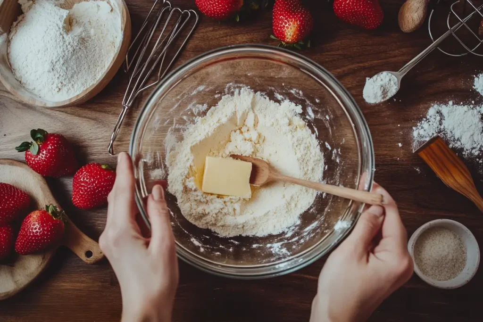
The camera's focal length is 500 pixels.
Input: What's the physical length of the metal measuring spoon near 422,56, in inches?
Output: Maybe 5.4 in.
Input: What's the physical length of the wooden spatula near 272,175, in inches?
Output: Maybe 6.3 in.
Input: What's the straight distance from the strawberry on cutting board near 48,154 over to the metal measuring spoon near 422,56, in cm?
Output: 39.5 cm or so.
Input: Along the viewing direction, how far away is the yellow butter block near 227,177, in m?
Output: Somewhere near 0.503 m.
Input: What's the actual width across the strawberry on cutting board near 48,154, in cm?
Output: I'd say 4.5 cm.
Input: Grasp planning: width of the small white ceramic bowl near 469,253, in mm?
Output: The small white ceramic bowl near 469,253: about 73 mm.
